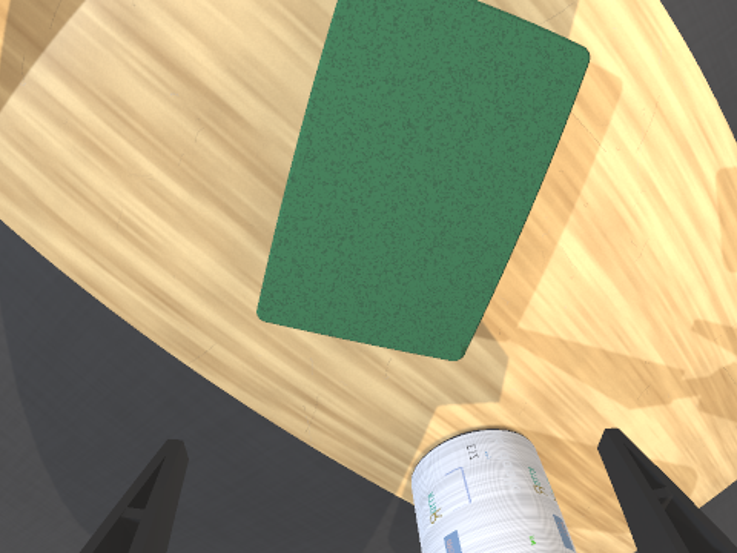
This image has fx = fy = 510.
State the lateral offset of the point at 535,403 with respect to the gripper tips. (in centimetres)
right 7.6
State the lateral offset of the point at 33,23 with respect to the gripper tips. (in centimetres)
left 11.8
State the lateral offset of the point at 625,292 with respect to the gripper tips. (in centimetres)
right 10.8
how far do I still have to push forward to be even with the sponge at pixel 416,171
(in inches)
2.9
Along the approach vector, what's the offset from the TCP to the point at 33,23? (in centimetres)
9.5
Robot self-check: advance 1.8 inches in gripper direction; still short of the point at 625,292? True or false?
true
